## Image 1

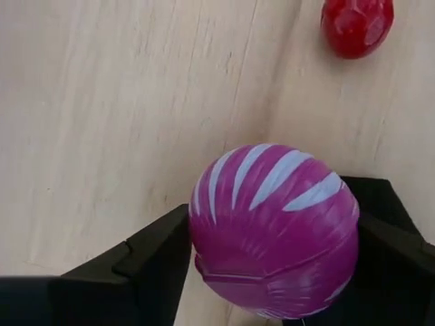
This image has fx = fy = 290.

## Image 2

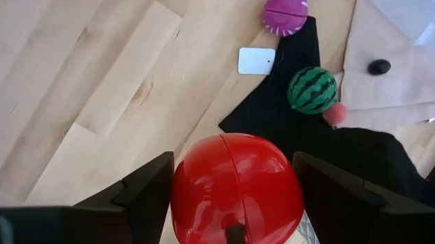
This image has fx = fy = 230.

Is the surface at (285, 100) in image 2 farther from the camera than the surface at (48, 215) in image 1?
yes
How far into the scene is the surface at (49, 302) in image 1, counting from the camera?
37 millimeters
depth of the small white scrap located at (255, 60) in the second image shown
315 millimeters
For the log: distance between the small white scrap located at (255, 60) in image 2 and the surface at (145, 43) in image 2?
150 millimeters
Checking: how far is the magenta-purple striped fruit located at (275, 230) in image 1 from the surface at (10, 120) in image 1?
123 millimeters
